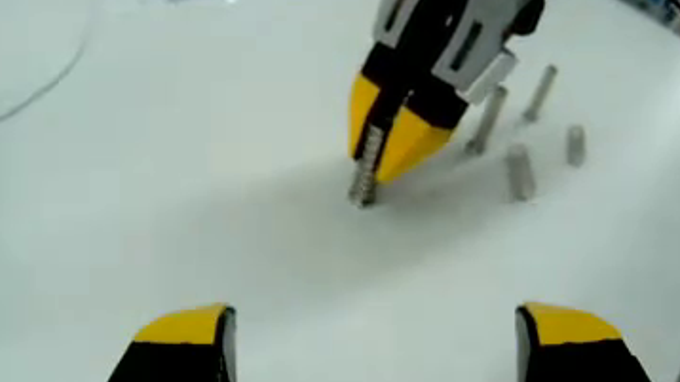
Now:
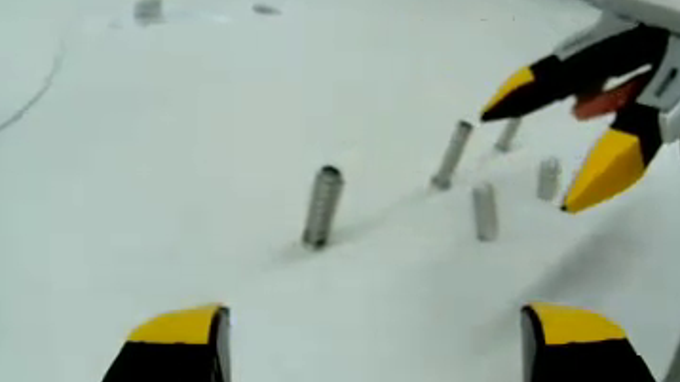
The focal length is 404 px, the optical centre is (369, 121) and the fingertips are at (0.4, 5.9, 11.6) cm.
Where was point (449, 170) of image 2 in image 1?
[484, 133]
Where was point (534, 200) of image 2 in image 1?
[564, 165]
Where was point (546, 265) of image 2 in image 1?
[575, 231]
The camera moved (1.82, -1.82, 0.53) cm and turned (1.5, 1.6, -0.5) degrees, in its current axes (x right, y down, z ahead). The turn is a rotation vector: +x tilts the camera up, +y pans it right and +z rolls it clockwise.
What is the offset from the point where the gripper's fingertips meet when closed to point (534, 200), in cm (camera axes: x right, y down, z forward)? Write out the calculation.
Match in image 1: (564, 165)
Lens distortion: too large to triangulate
Estimated depth ≈ 32.6 cm
Right of the camera ≈ 14.3 cm
Down from the camera ≈ 6.9 cm
Offset = (right, down, depth) - fingertips = (14.3, 6.9, 32.6) - (0.4, 5.9, 11.6) = (13.9, 1.0, 21.0) cm
Between the fingers? no
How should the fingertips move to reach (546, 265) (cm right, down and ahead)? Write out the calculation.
Match in image 1: (575, 231)
Lens distortion: too large to triangulate
Estimated depth ≈ 26.4 cm
Right of the camera ≈ 13.0 cm
Down from the camera ≈ 10.6 cm
Offset = (right, down, depth) - fingertips = (13.0, 10.6, 26.4) - (0.4, 5.9, 11.6) = (12.6, 4.7, 14.8) cm
Between the fingers? no
